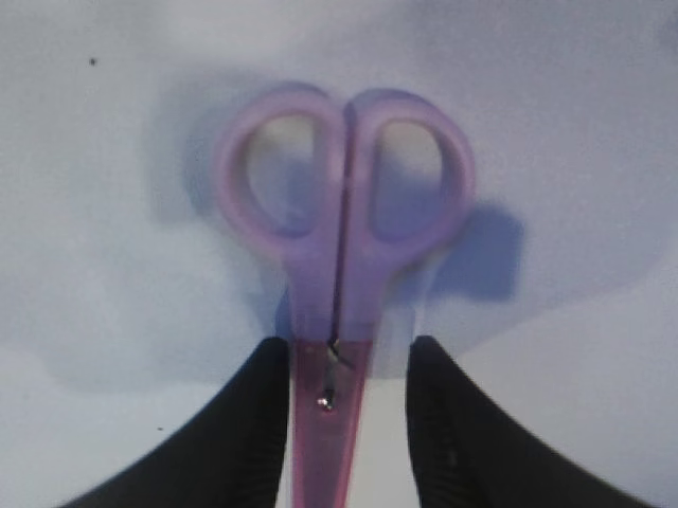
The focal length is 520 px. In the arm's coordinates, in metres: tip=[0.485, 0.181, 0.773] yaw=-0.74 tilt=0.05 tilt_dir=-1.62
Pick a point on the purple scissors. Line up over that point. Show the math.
Purple scissors: at (340, 265)
Going straight down, the gripper lands at: (349, 361)
Gap right in the picture ~ -0.002 m
Gap up in the picture ~ 0.026 m
Picture right, in the arm's axes = (cos(yaw), sin(yaw)) = (cos(-0.74), sin(-0.74)) = (0.738, -0.674)
Picture up, in the arm's axes = (-sin(yaw), cos(yaw)) = (0.674, 0.738)
Move = gap right * picture right + gap up * picture up = -0.002 * (0.738, -0.674) + 0.026 * (0.674, 0.738) = (0.016, 0.021) m
Target = tip + move = (0.485, 0.181) + (0.016, 0.021) = (0.501, 0.202) m
Distance to move = sqrt(0.016**2 + 0.021**2) = 0.026 m
Lined up already (within 0.02 m)? 0.026 >= 0.02, so no
